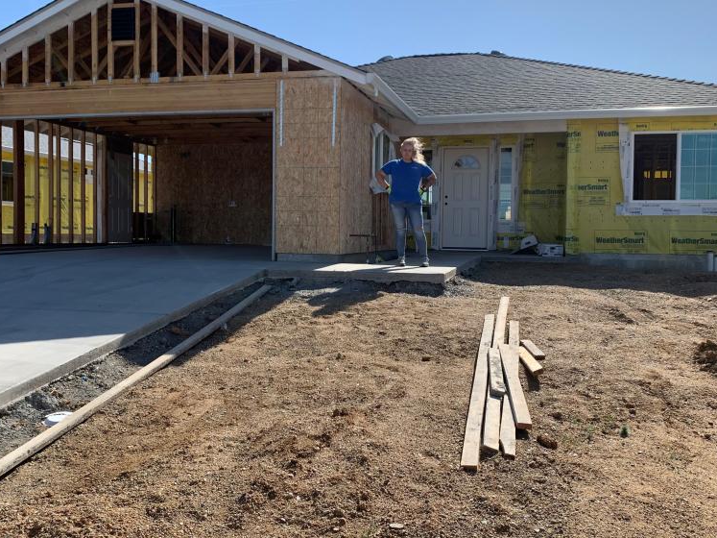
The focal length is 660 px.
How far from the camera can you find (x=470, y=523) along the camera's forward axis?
2910 millimetres

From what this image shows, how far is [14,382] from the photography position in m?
4.28

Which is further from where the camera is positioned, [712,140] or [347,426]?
[712,140]

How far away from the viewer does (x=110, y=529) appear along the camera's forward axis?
9.50 ft

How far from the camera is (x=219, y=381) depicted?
4935mm

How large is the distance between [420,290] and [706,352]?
10.4ft

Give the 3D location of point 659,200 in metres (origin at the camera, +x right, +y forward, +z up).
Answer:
(5.79, 12.68, 1.32)

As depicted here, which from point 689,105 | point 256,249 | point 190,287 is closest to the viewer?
point 190,287

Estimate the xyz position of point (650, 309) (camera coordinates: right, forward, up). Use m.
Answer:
(3.42, 7.74, -0.48)

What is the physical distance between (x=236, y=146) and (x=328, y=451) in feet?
47.3

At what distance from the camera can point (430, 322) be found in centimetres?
640

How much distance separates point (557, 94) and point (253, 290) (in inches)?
360

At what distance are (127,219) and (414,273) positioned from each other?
436 inches

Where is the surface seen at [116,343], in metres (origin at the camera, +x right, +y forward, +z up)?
(-1.94, 5.33, -0.60)

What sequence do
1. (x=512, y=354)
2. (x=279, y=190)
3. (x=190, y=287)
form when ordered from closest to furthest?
1. (x=512, y=354)
2. (x=190, y=287)
3. (x=279, y=190)

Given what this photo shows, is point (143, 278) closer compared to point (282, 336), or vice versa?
point (282, 336)

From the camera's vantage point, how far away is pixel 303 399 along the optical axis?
4498 millimetres

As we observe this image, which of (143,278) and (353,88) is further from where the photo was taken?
(353,88)

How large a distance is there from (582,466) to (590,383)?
1.49 m

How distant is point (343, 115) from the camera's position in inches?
385

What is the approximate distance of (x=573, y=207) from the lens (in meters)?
13.0

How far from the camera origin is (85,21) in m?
10.9

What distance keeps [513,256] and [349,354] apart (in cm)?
837
